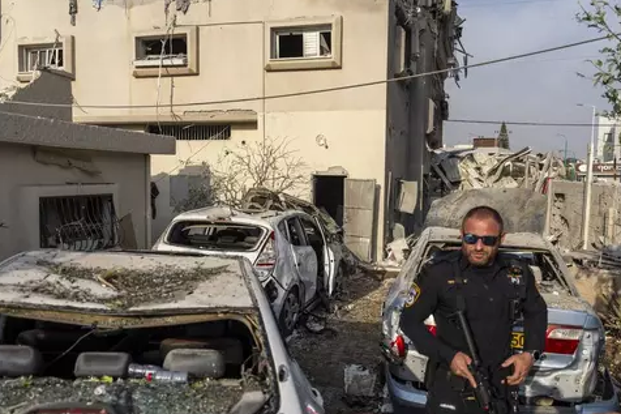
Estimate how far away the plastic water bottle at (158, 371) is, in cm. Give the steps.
Edge pixels: (127, 369), (188, 379)
Physical size ~ 29.7 cm
Size in the image = sqrt((188 - 127)**2 + (379 - 369)**2) = 62 px
Focal length ~ 570 px
Distance from the camera = focal length * physical size / size in the image = 570 * 29.7 / 62 = 273.0 cm
